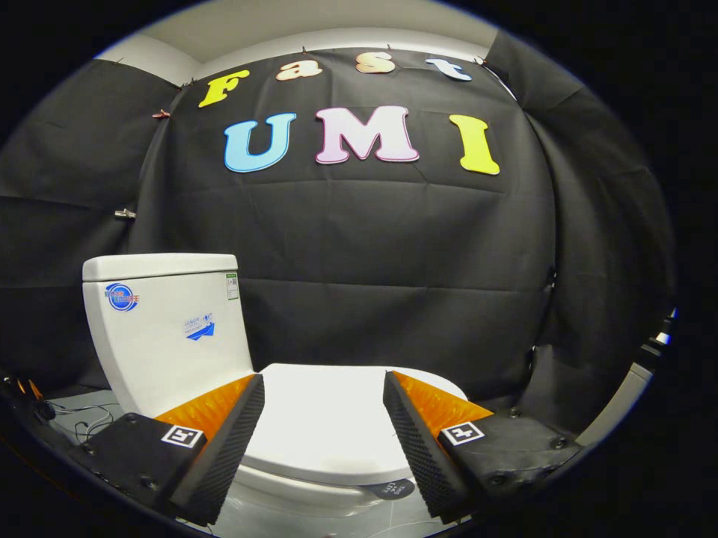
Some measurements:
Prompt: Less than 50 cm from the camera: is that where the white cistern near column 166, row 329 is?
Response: Yep

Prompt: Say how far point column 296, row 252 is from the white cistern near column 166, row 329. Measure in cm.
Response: About 51.9 cm

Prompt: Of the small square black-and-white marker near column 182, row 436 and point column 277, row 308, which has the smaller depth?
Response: The small square black-and-white marker near column 182, row 436

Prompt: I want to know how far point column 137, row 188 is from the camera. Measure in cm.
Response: About 70.5 cm

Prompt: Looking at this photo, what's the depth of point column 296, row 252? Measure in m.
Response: About 0.758 m

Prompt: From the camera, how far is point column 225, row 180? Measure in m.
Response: About 0.758 m

